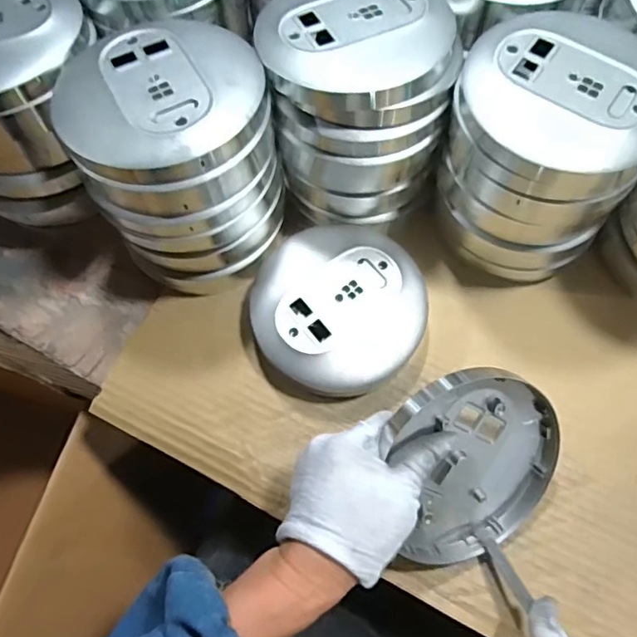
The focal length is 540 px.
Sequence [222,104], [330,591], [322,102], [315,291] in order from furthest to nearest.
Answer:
[315,291] → [322,102] → [222,104] → [330,591]

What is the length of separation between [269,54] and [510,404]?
0.285 meters

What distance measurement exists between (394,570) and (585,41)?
15.02 inches

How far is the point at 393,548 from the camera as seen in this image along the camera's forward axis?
1.006 ft

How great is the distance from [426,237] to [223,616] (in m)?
0.320

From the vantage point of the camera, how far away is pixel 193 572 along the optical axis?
30.2cm

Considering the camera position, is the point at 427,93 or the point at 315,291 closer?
the point at 427,93

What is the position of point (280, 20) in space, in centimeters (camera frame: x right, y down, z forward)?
(-2.6, -20.2, 36.5)

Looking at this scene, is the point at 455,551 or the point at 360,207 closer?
the point at 455,551

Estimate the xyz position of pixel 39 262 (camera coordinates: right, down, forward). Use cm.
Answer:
(-24.3, -4.9, 48.2)

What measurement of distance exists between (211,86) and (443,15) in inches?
6.50

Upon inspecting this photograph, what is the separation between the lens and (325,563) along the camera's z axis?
0.976 ft

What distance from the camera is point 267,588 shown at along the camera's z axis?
0.297 meters

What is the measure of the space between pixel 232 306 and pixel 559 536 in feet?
0.988

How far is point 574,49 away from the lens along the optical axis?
342mm

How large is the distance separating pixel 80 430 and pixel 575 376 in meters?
0.432

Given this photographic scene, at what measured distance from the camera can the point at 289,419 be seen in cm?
42.3

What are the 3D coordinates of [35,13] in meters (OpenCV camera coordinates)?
(-0.196, -0.211, 0.379)

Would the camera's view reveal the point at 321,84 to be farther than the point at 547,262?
No

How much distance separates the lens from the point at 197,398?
1.417 ft

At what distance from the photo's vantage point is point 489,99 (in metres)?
0.340

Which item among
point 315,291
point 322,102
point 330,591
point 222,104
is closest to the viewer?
point 330,591

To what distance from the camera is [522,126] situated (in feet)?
1.113
